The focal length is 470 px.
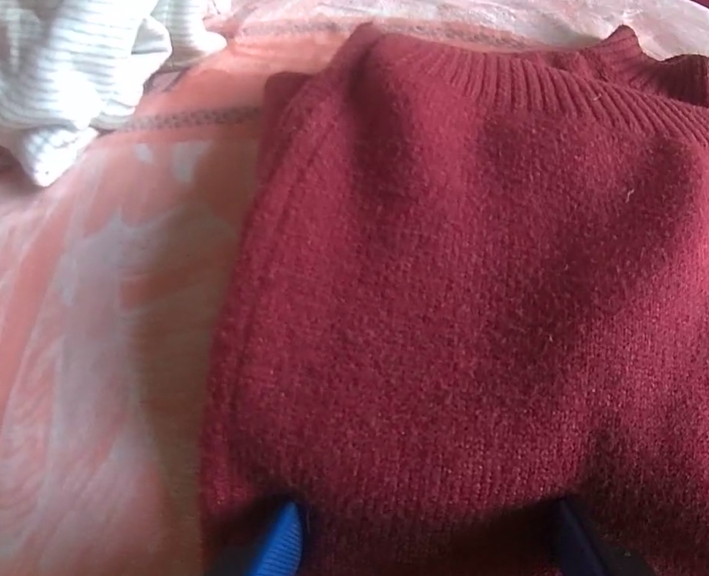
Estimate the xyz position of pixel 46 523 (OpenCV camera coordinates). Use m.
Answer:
(-0.110, 0.071, 0.120)

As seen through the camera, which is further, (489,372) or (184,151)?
(184,151)

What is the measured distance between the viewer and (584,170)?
138 mm

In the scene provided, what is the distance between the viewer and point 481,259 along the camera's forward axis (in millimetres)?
122

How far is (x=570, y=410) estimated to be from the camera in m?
0.099

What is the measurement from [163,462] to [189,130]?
0.547 ft

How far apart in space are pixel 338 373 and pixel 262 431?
0.075 ft

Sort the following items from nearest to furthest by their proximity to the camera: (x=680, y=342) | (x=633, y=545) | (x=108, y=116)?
(x=633, y=545)
(x=680, y=342)
(x=108, y=116)

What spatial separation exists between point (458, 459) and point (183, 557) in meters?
0.084

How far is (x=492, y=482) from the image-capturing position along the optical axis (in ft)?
0.310

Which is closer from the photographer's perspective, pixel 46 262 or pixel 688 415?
pixel 688 415

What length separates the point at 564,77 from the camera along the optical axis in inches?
6.71

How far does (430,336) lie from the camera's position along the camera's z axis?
112mm

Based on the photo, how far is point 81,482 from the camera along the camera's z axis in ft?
0.417

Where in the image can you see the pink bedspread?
(8,398)

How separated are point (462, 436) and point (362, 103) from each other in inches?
4.63

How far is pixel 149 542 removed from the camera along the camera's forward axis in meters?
0.114

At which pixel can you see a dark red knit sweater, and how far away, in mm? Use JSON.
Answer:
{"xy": [580, 335], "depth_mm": 107}

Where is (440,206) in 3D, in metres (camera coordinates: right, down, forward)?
(0.024, -0.024, 0.133)
